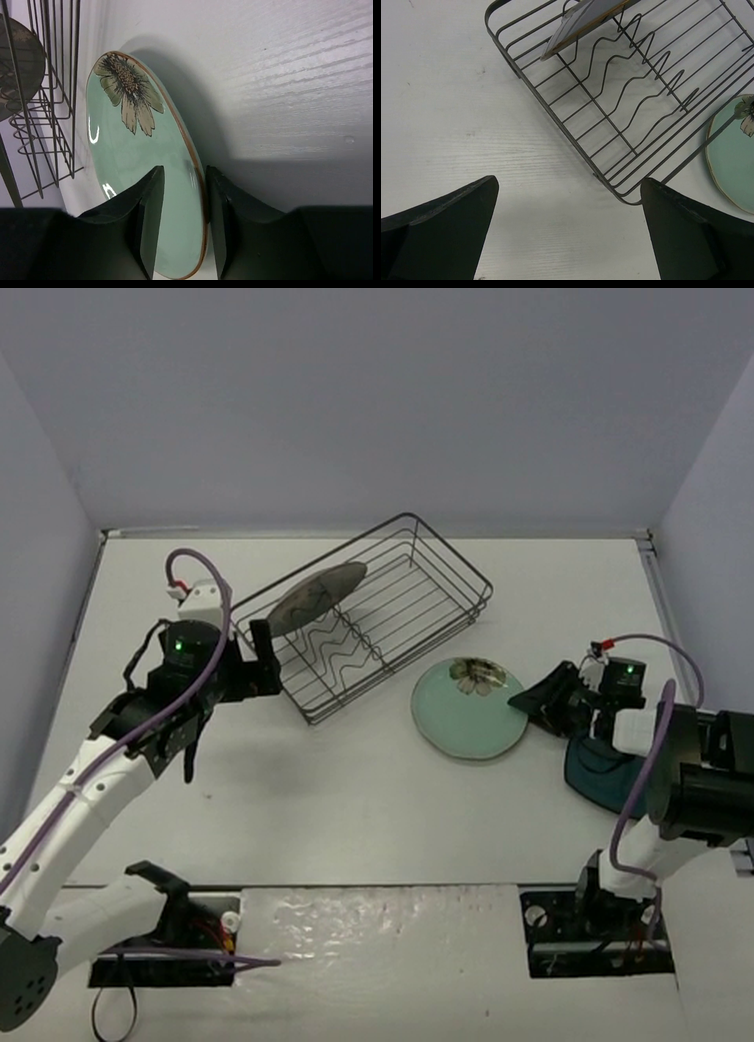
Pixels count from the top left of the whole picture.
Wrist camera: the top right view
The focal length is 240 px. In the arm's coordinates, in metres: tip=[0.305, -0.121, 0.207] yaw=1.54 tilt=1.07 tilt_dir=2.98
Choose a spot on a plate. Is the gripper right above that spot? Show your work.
Plate: at (583, 18)
Where the gripper would land: (542, 189)
Offset right in the picture ≈ 0.018 m
Offset up in the picture ≈ 0.142 m
Picture right, in the arm's axes = (cos(yaw), sin(yaw)) = (cos(1.54), sin(1.54)) = (0.031, 1.000)
Picture up, in the arm's axes = (-sin(yaw), cos(yaw)) = (-1.000, 0.031)
Move = offset right × picture right + offset up × picture up = 0.018 × (0.031, 1.000) + 0.142 × (-1.000, 0.031) = (-0.141, 0.022) m
New position = tip + move = (0.305, -0.121) + (-0.141, 0.022) = (0.164, -0.099) m
Length of the move = √((-0.141)² + 0.022²) = 0.143 m
Lined up (within 0.02 m)? 0.143 ≥ 0.02, so no
